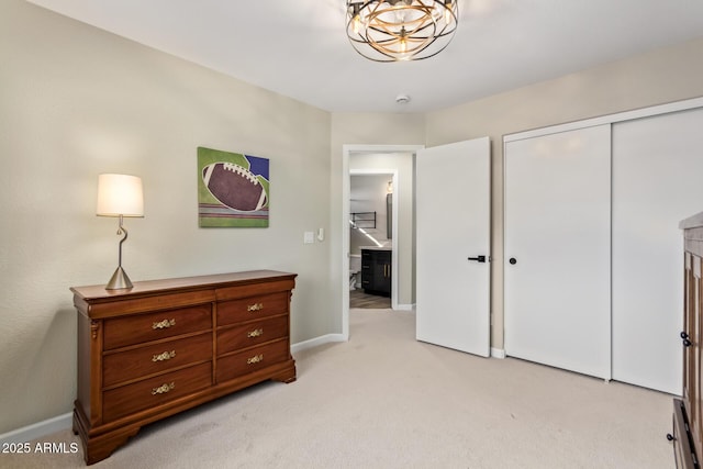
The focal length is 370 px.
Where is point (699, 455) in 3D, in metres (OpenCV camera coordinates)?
(0.97, 0.62, 1.03)

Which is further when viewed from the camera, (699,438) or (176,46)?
(176,46)

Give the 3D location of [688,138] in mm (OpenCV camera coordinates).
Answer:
(2298, -652, 2502)

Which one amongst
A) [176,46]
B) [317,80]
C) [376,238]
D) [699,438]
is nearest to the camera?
[699,438]

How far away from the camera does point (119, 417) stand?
1.94 m

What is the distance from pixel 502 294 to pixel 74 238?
3.32 m

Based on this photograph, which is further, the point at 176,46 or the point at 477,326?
the point at 477,326

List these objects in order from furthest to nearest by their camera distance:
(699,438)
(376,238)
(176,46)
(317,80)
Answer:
1. (376,238)
2. (317,80)
3. (176,46)
4. (699,438)

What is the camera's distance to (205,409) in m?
2.37

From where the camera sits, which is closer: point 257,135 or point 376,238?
point 257,135

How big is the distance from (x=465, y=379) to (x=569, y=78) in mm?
2554

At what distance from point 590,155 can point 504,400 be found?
1.98 meters

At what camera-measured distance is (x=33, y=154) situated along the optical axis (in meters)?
2.04

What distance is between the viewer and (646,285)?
104 inches

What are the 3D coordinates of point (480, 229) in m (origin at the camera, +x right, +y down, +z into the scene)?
(1.20, -0.05, 3.39)

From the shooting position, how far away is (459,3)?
2.03m

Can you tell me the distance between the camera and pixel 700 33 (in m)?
2.37

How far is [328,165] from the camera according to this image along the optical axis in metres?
3.82

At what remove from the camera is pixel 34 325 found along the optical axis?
6.77 feet

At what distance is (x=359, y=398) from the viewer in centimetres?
252

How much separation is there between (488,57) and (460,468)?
8.58 feet

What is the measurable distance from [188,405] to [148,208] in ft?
4.32

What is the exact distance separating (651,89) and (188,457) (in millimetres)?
3767
